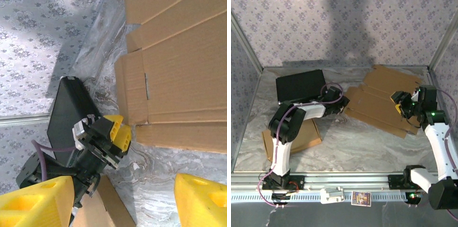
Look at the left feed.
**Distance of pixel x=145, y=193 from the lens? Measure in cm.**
It's about 41.6 cm away.

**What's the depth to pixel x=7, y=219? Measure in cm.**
That's 6.1 cm.

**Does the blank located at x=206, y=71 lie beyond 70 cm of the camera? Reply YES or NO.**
NO

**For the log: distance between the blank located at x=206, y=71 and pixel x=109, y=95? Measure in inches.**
approx 10.8 in

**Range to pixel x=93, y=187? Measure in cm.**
It's roughly 36.7 cm from the lens.

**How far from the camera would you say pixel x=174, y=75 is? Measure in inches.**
Pixel x=174, y=75 sits about 13.0 in away.

